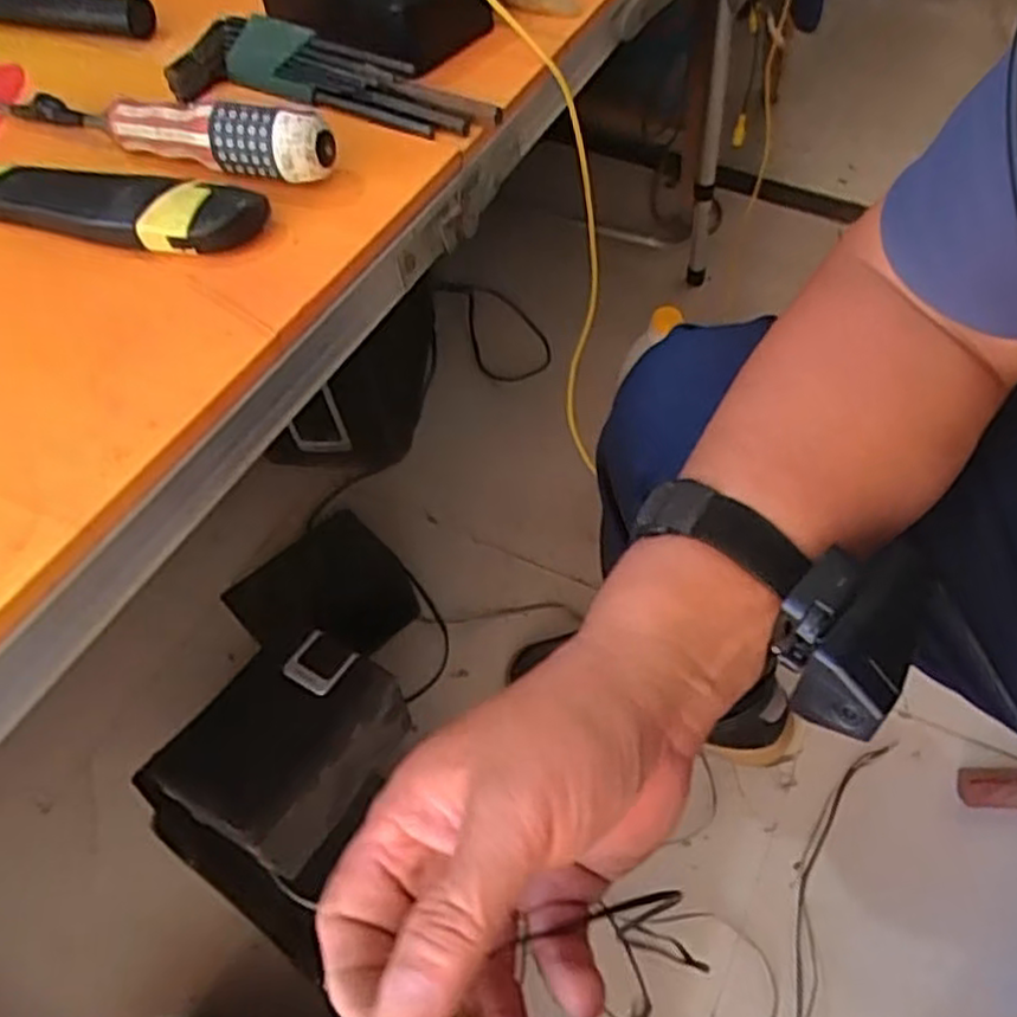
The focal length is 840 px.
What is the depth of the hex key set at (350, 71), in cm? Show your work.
Opposite edges: (166, 67), (500, 115)
Real size ≈ 18.0 cm
Apparent size = √((500 - 166)² + (115 - 67)²) = 337 px
Depth = focal length · real size / apparent size = 840 · 18.0 / 337 = 44.9 cm
